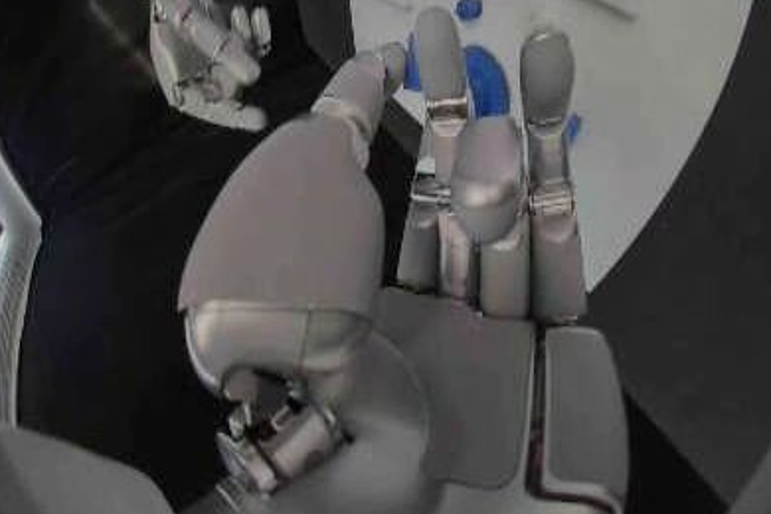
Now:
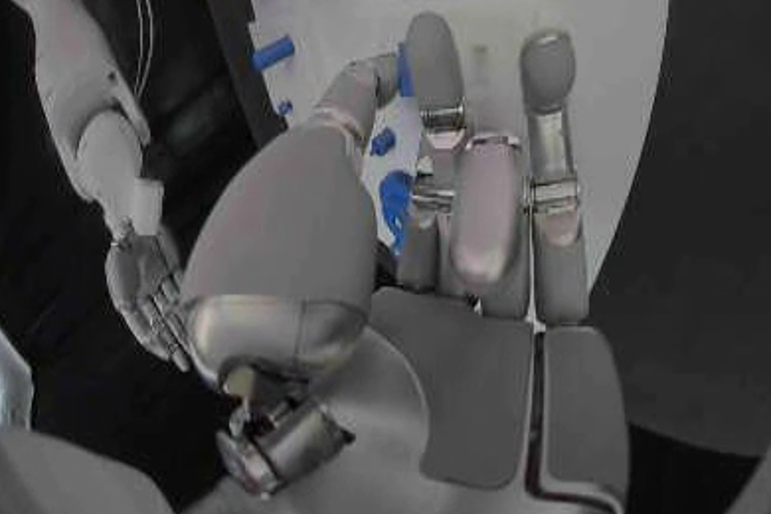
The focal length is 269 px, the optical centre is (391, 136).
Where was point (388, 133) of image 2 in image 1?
[476, 0]
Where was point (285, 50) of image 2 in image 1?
out of view
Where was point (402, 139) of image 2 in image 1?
[489, 7]
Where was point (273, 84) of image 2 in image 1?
out of view
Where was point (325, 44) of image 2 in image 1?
out of view
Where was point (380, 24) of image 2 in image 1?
out of view
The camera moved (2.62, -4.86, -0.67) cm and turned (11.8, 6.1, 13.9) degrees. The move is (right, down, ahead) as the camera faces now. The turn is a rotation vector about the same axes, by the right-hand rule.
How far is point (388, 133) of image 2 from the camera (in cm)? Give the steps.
Match in image 1: (476, 0)
Lens distortion: too large to triangulate
Depth by eye ≈ 19.6 cm
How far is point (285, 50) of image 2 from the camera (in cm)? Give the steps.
Match in image 1: out of view, so can't triangulate
Depth by eye ≈ 22.1 cm
